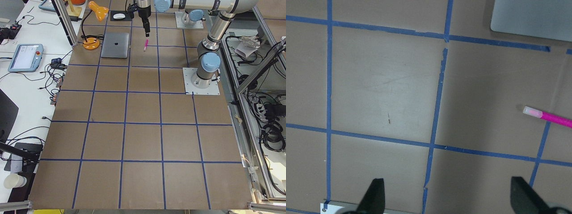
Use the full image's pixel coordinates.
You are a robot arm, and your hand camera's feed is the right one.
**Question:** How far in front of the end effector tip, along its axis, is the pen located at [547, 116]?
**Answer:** 0.268 metres.

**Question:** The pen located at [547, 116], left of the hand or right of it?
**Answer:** Right.

